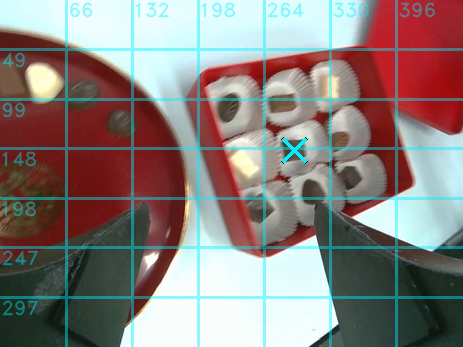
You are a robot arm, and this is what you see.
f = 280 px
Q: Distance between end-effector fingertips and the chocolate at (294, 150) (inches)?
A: 9.1 in
